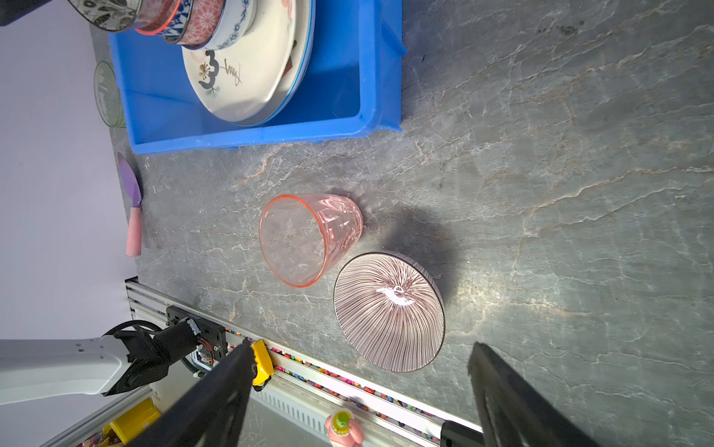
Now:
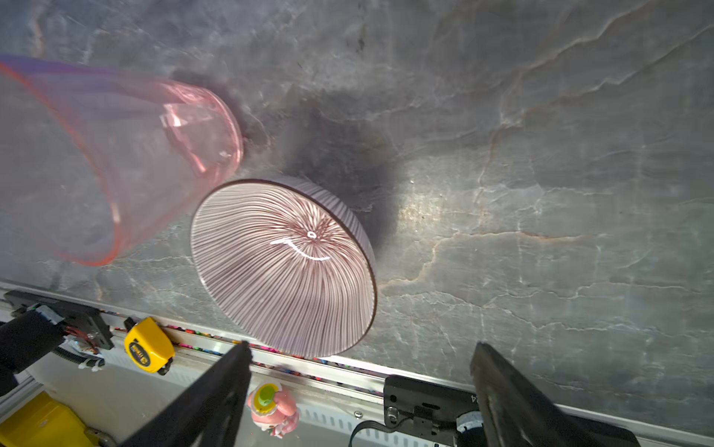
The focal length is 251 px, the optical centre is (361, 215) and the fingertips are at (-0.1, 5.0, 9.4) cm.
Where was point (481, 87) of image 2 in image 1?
[511, 213]
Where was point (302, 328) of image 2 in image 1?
[388, 353]
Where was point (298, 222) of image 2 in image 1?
[391, 280]
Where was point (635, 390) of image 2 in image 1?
out of view
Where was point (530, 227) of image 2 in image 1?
[553, 302]
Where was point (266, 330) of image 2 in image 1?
[364, 351]
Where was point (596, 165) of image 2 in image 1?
[591, 265]
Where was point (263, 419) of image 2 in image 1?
[338, 439]
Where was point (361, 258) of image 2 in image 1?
[433, 309]
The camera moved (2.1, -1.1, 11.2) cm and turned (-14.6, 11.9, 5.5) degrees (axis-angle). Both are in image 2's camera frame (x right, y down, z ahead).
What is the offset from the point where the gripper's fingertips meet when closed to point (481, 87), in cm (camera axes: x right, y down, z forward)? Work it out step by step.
Match in image 1: (511, 213)
Lens distortion: small, but non-square pixels can throw off triangulation
Estimated depth ≈ 12.8 cm
Right of the camera ≈ 6.1 cm
Down from the camera ≈ -6.1 cm
Offset = (right, down, depth) - fingertips = (6.1, -6.1, 12.8) - (-0.1, 5.0, 9.4) = (6.2, -11.1, 3.4) cm
Between the fingers? no
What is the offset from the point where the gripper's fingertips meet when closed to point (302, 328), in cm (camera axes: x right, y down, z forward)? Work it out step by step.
Match in image 1: (388, 353)
Lens distortion: small, but non-square pixels can throw off triangulation
Estimated depth ≈ 17.0 cm
Right of the camera ≈ -4.0 cm
Down from the camera ≈ 7.2 cm
Offset = (right, down, depth) - fingertips = (-4.0, 7.2, 17.0) - (-0.1, 5.0, 9.4) = (-3.9, 2.2, 7.6) cm
Between the fingers? no
